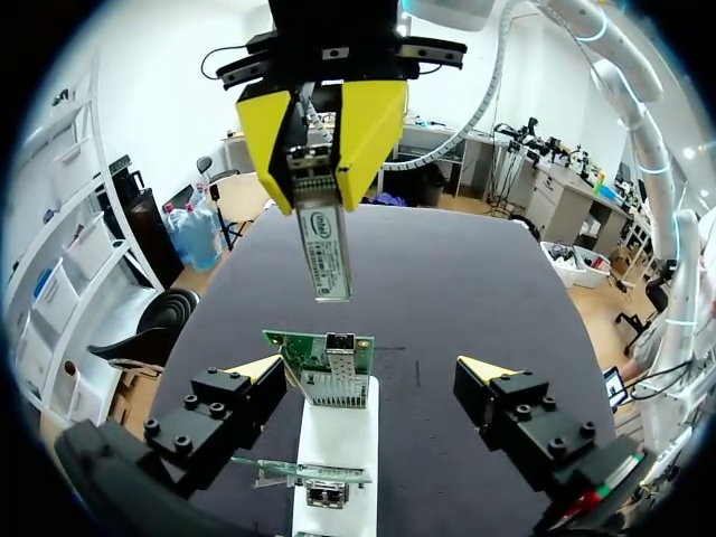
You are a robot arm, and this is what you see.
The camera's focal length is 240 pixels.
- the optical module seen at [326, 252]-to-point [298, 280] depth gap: 29.0 centimeters
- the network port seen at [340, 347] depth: 12.1 centimeters
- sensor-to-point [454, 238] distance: 46.6 centimeters
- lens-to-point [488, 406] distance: 6.6 centimeters
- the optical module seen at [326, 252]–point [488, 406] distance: 7.9 centimeters
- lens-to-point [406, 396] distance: 23.7 centimeters
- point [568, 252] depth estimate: 142.8 centimeters
